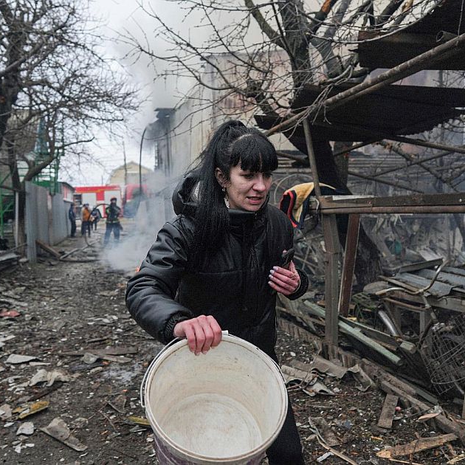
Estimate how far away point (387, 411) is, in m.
3.61
